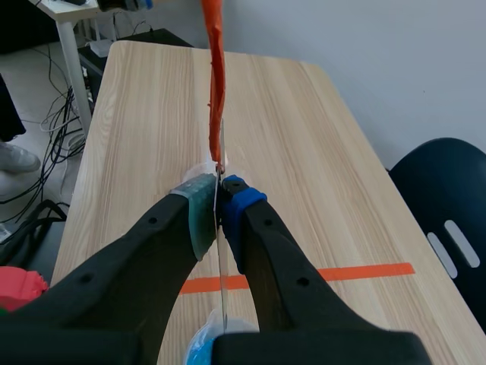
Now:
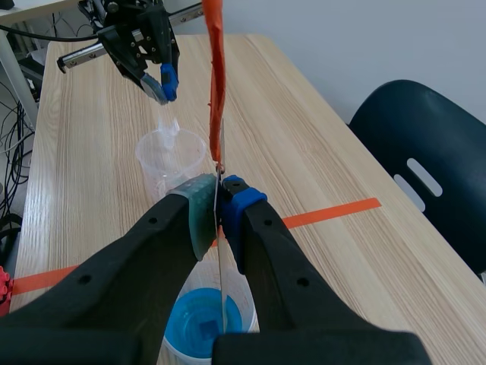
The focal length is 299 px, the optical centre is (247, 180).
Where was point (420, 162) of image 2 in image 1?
[460, 227]
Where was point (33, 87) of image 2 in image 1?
[85, 75]
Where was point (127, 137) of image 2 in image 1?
[173, 155]
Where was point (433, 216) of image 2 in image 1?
[464, 286]
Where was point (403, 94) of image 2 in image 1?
[454, 154]
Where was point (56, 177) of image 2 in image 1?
[101, 187]
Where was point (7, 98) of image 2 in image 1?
[59, 78]
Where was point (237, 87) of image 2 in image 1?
[285, 118]
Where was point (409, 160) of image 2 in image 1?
[448, 221]
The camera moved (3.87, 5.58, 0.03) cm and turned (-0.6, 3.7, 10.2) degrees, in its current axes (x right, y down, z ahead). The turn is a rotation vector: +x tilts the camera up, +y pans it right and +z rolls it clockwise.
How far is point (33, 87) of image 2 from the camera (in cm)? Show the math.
Match in image 1: (85, 75)
Lens distortion: too large to triangulate
Depth ≈ 111.0 cm
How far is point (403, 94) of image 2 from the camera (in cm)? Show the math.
Match in image 1: (454, 154)
Lens distortion: small
Without the rotation = (454, 154) rotated by (0.6, -3.7, -10.2) degrees = (419, 119)
Shift in y = 119 - 94 = 25 px
Pixels from centre = 119 - 180 = -61 px
Depth = (focal length * move down - pixels from centre * move ahead) / shift = (299 * 5.58 - (-61) * 0.03) / 25 = (1668.42 - (-1.83)) / 25 = 1670.25 / 25 = 66.8 cm
